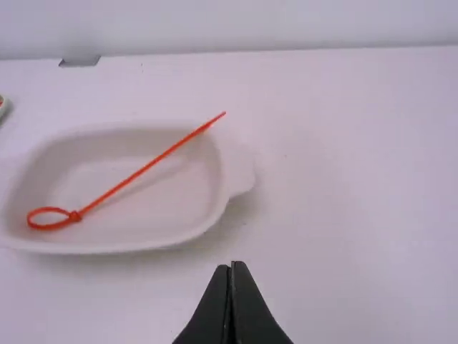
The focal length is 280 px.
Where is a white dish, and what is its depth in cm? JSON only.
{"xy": [180, 197], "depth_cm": 27.5}
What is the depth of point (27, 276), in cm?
22.6
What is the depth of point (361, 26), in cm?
48.5
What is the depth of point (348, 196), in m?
0.275
